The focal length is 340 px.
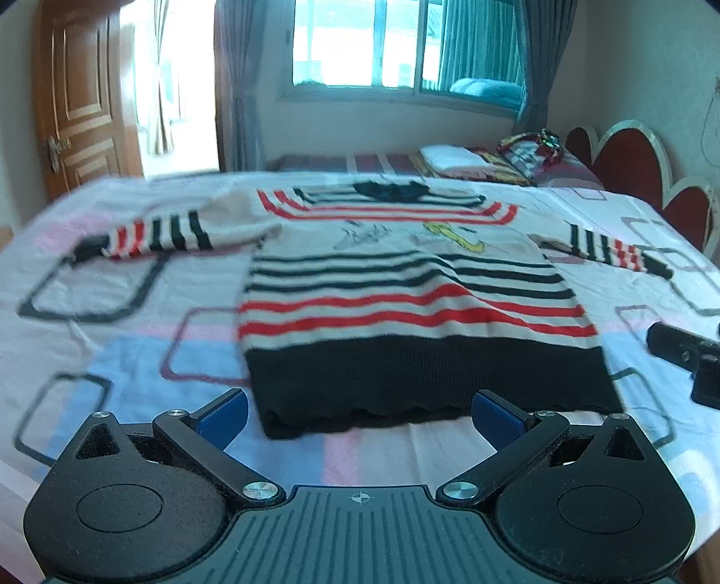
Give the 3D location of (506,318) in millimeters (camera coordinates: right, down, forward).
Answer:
(167, 29, 365)

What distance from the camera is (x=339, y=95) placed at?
1878 mm

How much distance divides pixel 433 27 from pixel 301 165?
7.932ft

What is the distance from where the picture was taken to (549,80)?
1.776 metres

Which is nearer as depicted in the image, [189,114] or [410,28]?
[410,28]

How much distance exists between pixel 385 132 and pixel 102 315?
6.747ft

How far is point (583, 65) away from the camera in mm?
1669

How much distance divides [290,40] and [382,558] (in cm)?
229.5

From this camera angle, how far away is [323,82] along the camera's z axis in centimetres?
191.3

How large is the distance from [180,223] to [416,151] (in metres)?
1.902

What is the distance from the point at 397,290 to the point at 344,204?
281mm

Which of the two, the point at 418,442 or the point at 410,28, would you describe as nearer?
the point at 418,442

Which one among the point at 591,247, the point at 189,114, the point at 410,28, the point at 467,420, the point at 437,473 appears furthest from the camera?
the point at 189,114

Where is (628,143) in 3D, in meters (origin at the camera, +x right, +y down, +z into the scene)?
(1.585, -0.913, 1.413)

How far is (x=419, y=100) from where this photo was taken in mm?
1949

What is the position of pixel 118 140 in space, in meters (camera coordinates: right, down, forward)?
(-1.627, -1.053, 1.714)

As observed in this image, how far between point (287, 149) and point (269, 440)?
2.071 metres

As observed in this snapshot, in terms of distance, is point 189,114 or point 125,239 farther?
point 189,114

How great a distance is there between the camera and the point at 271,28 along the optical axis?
5.112 ft

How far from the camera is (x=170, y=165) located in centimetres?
299.0

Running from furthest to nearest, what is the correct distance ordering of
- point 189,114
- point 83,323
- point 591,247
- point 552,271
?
point 189,114 → point 591,247 → point 552,271 → point 83,323

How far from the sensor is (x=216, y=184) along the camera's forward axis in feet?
2.327

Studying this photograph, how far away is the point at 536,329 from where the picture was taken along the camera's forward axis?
36.0 centimetres
